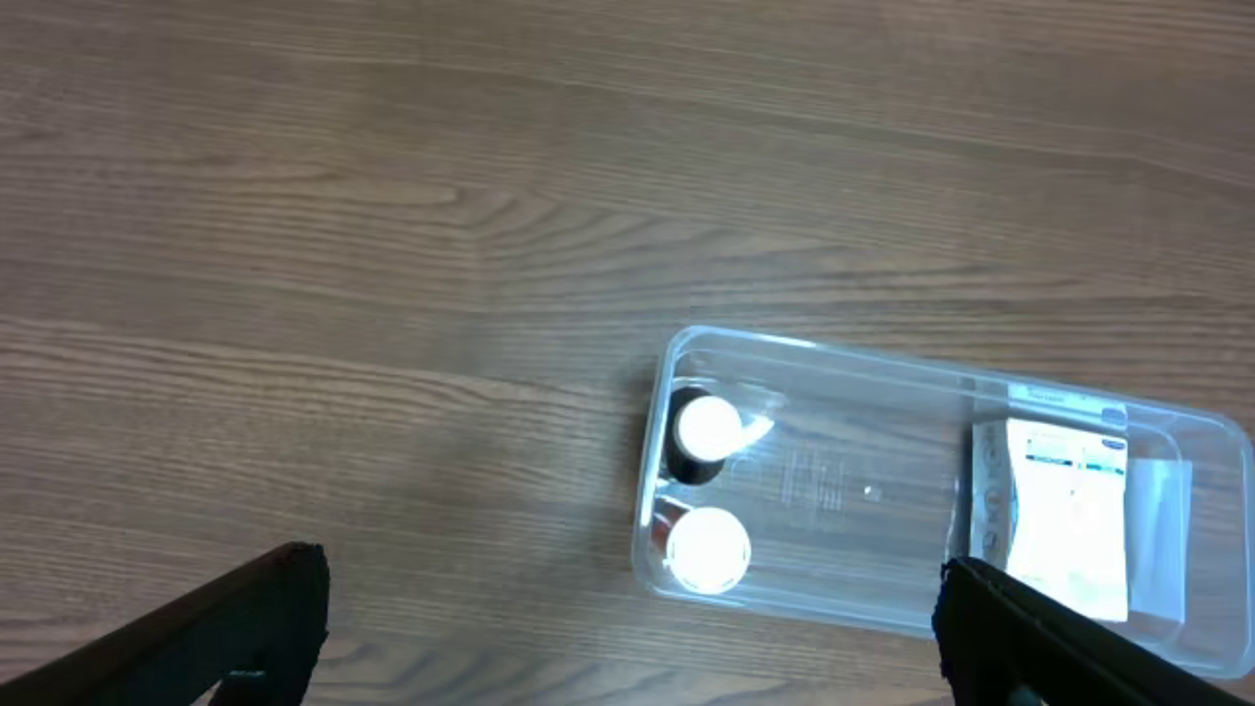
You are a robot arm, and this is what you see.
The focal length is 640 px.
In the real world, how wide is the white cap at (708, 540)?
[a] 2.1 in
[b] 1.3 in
b
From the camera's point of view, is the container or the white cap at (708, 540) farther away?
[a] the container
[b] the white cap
a
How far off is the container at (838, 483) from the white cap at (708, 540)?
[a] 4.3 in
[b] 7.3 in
b
